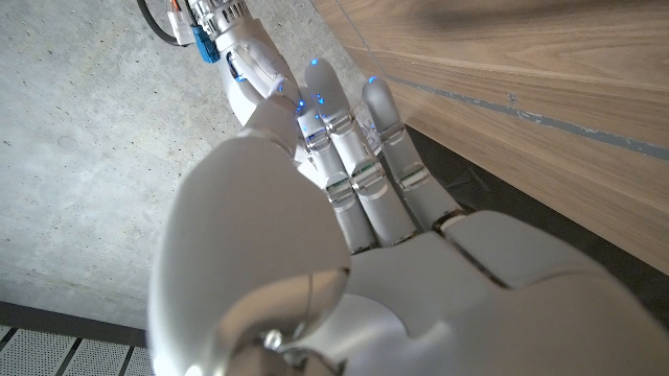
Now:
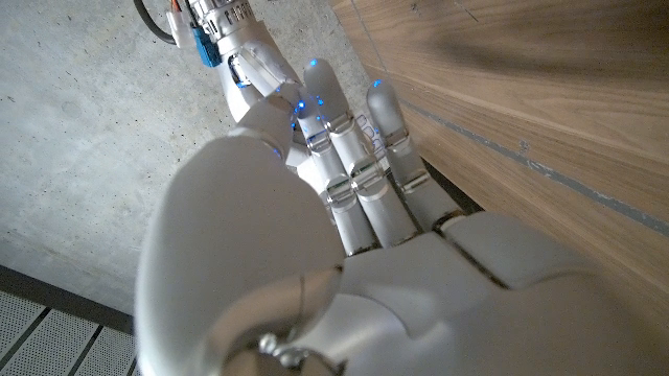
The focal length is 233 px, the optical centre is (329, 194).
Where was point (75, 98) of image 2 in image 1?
[70, 131]
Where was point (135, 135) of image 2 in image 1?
[133, 157]
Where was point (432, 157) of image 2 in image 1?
[425, 127]
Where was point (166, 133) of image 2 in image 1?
[163, 150]
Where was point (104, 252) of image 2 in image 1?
[122, 276]
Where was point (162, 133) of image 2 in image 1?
[159, 150]
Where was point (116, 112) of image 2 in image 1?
[111, 138]
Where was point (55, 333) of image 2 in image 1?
[91, 360]
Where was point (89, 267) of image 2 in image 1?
[111, 294]
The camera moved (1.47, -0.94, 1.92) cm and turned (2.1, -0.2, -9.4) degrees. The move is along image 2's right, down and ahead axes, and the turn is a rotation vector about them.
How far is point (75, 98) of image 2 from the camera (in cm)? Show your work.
Same point in image 1: (70, 131)
Lens distortion: small, but non-square pixels can throw off triangulation
Depth ≈ 71.5 cm
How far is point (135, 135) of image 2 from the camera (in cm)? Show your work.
Same point in image 1: (133, 157)
Lens distortion: small
Without the rotation = (133, 157) rotated by (-2.1, 0.2, 9.4) degrees = (144, 135)
Disparity in x = 144 - 135 = 9 px, too small to triangulate
Depth ≈ 79.1 cm
